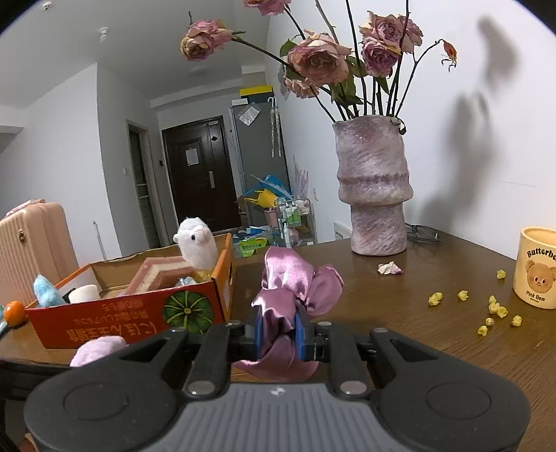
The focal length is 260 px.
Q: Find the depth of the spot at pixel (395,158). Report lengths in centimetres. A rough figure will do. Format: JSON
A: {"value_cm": 37}
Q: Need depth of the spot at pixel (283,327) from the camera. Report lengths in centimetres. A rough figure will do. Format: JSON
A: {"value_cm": 12}
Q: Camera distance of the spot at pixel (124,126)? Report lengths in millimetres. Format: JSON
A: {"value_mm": 2688}
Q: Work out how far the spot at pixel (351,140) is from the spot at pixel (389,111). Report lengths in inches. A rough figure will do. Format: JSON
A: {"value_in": 3}
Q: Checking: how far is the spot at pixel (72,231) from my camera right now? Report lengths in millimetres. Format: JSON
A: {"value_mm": 2266}
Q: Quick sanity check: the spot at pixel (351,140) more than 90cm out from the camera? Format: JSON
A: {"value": false}
